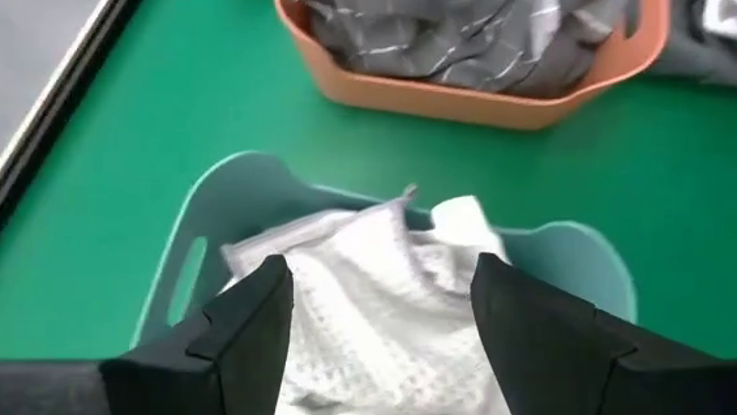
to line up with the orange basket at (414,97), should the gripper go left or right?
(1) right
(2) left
(1) right
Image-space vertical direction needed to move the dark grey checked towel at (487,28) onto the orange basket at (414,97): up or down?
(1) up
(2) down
(2) down
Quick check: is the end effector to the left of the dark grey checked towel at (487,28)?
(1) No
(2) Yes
(2) Yes
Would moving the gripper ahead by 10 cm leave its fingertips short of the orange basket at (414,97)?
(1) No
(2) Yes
(2) Yes
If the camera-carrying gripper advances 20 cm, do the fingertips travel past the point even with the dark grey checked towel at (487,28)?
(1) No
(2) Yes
(1) No
